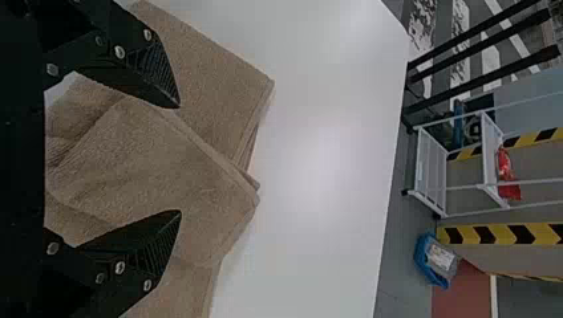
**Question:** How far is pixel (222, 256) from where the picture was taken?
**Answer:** 28.0 cm

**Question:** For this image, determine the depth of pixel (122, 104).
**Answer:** 25.6 cm

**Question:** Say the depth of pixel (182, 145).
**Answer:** 27.5 cm

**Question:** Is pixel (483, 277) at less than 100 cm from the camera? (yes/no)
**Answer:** No

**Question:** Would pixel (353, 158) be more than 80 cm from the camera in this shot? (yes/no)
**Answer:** No

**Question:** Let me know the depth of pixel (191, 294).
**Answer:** 26.9 cm

